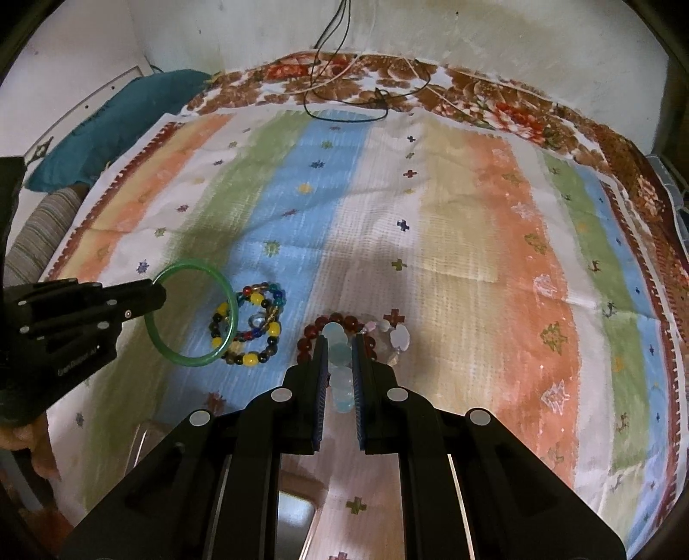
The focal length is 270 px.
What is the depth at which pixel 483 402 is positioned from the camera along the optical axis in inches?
7.68

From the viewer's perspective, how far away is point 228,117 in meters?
0.52

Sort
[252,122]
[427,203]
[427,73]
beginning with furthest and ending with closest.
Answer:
[427,73] > [252,122] > [427,203]

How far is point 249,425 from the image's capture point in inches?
2.48

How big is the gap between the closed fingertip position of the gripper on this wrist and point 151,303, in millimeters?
129

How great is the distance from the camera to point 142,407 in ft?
0.61

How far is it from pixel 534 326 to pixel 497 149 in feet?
1.24

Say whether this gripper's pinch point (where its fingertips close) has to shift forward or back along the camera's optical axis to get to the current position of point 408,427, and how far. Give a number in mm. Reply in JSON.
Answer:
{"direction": "back", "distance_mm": 66}

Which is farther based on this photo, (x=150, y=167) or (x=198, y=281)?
(x=150, y=167)

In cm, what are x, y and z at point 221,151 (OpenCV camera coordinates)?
(-23.4, -24.7, 42.3)

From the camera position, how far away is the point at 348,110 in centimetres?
49.6

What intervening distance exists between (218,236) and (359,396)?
0.977 ft

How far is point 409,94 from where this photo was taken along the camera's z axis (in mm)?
520

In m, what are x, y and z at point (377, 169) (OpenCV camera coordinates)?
(0.049, -0.167, 0.367)

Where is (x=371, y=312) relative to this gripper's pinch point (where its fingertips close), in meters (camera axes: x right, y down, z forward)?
(0.024, -0.007, 0.117)

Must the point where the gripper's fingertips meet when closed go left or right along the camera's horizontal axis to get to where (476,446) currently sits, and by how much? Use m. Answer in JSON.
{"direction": "right", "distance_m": 0.033}

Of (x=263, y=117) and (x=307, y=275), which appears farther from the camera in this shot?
(x=263, y=117)

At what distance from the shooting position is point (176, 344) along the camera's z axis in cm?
23.0

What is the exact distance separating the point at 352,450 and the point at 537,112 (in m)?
0.86

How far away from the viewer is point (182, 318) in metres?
0.25

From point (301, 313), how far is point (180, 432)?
197mm

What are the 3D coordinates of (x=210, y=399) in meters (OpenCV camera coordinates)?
(-0.123, 0.109, 0.204)

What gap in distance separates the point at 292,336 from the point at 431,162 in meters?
0.33

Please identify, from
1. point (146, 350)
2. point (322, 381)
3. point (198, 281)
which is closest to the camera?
point (322, 381)

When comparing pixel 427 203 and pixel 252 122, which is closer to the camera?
pixel 427 203

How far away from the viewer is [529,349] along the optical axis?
21.6cm

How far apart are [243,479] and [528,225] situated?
410mm
